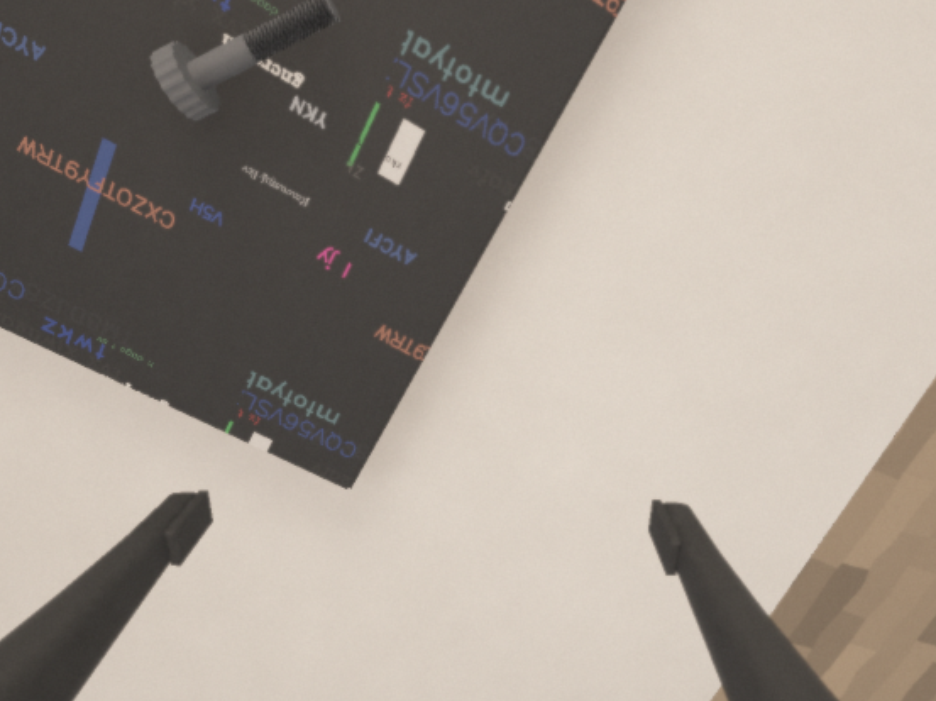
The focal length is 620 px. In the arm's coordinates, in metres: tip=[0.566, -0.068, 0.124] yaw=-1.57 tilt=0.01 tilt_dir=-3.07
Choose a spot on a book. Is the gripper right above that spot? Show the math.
Book: at (266, 200)
Going straight down, the gripper lands at: (450, 391)
Gap right in the picture ≈ -0.042 m
Gap up in the picture ≈ 0.052 m
Picture right, in the arm's axes = (cos(yaw), sin(yaw)) = (cos(-1.57), sin(-1.57)) = (0.001, -1.000)
Picture up, in the arm's axes = (-sin(yaw), cos(yaw)) = (1.000, 0.001)
Move = gap right · picture right + gap up · picture up = -0.042 · (0.001, -1.000) + 0.052 · (1.000, 0.001) = (0.052, 0.042) m
Target = tip + move = (0.566, -0.068) + (0.052, 0.042) = (0.618, -0.026) m
Length of the move = √(0.052² + 0.042²) = 0.067 m
Lined up (within 0.02 m)? 0.067 ≥ 0.02, so no
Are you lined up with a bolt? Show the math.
Bolt: at (234, 56)
Going straight down, the gripper lands at: (450, 391)
Gap right in the picture ≈ -0.042 m
Gap up in the picture ≈ 0.081 m
Picture right, in the arm's axes = (cos(yaw), sin(yaw)) = (cos(-1.57), sin(-1.57)) = (0.001, -1.000)
Picture up, in the arm's axes = (-sin(yaw), cos(yaw)) = (1.000, 0.001)
Move = gap right · picture right + gap up · picture up = -0.042 · (0.001, -1.000) + 0.081 · (1.000, 0.001) = (0.081, 0.042) m
Target = tip + move = (0.566, -0.068) + (0.081, 0.042) = (0.647, -0.026) m
Length of the move = √(0.081² + 0.042²) = 0.091 m
Lined up (within 0.02 m)? 0.091 ≥ 0.02, so no
